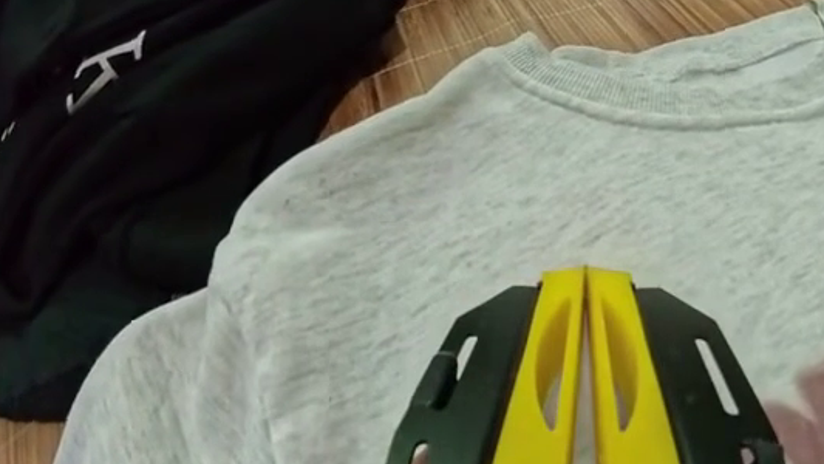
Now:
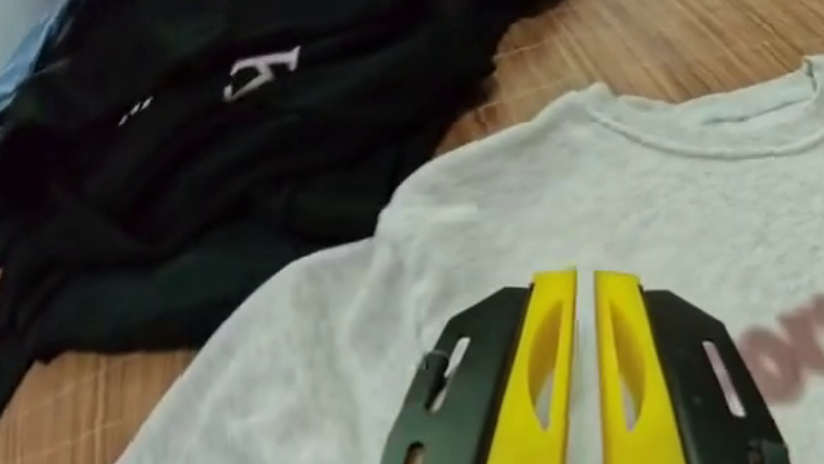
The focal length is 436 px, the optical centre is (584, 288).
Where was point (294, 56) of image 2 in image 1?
[139, 42]
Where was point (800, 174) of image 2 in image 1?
[818, 146]
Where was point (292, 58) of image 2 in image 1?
[137, 44]
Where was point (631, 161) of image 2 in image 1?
[572, 136]
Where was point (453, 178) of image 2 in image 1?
[315, 187]
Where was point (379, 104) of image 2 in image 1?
[230, 89]
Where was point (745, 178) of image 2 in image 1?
[743, 155]
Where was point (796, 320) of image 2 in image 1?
out of view
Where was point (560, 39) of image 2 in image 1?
out of view
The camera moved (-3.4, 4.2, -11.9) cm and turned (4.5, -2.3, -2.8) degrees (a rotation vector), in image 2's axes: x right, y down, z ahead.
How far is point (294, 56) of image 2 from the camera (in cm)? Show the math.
Same point in image 1: (139, 42)
Lens distortion: too large to triangulate
Estimated depth ≈ 33.4 cm
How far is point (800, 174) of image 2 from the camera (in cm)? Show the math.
Same point in image 1: (818, 146)
Lens distortion: too large to triangulate
Estimated depth ≈ 37.4 cm
